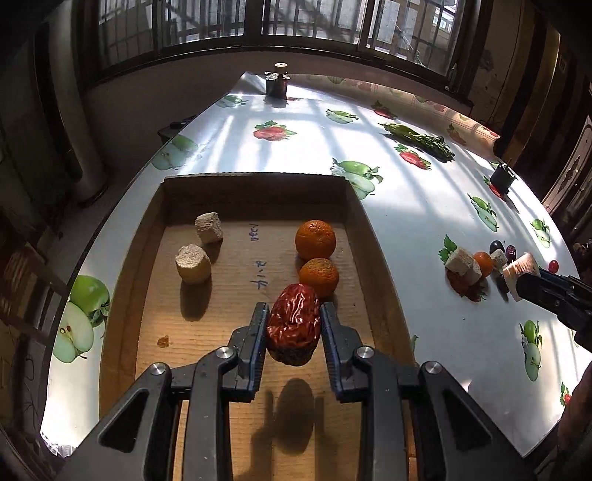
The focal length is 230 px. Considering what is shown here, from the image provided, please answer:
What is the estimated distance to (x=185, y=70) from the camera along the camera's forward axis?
2.885 feet

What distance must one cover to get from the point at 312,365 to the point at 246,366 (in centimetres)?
9.4

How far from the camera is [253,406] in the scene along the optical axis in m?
0.13

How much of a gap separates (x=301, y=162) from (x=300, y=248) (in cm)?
16.9

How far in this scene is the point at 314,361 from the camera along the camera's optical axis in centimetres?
15.1

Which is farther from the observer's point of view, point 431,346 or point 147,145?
point 147,145

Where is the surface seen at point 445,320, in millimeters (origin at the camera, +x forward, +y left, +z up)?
(181, -148, -71)

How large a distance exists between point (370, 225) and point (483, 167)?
1.819 ft

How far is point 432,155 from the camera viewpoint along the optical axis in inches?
15.62

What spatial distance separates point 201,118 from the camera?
13.37 inches

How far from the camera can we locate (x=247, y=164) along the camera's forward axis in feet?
0.96

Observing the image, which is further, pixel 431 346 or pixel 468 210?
pixel 468 210

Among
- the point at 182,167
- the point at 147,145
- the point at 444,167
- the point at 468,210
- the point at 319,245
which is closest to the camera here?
the point at 319,245

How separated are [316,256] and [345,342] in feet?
0.35

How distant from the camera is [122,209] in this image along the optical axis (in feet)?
0.64

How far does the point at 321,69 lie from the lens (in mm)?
917

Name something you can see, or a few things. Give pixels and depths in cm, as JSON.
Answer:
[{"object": "cardboard tray", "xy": [255, 185], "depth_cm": 22.6}, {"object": "wrinkled red date", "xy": [293, 326], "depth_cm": 10.0}]

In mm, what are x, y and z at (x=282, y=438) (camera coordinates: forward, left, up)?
(115, 8, -128)
